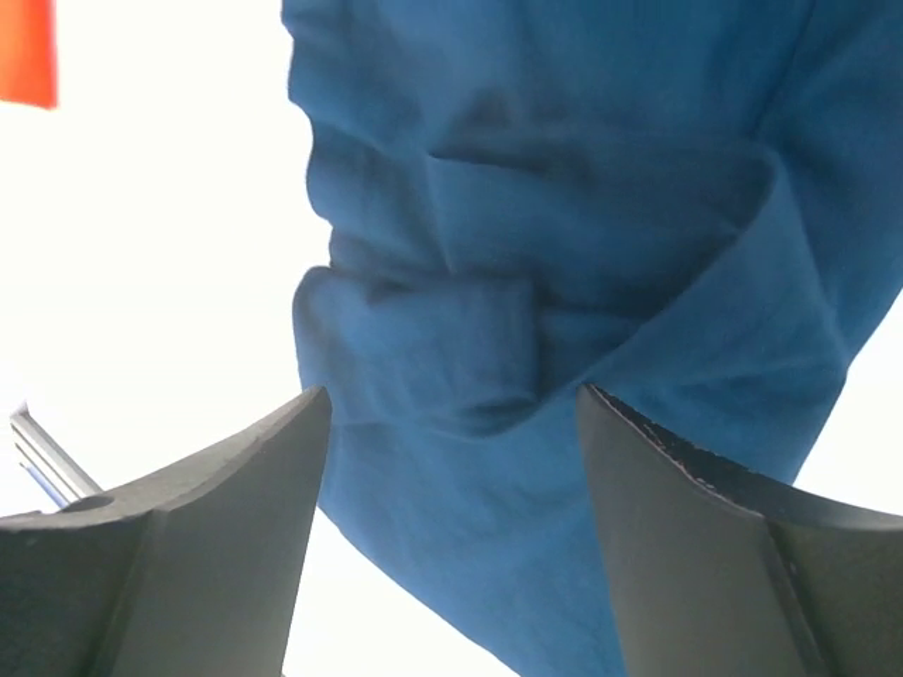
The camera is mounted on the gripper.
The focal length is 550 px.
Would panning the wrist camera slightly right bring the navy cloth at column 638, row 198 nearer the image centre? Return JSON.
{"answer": "yes"}
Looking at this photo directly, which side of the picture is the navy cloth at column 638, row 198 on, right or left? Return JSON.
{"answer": "right"}
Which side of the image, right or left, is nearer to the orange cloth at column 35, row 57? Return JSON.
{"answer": "left"}
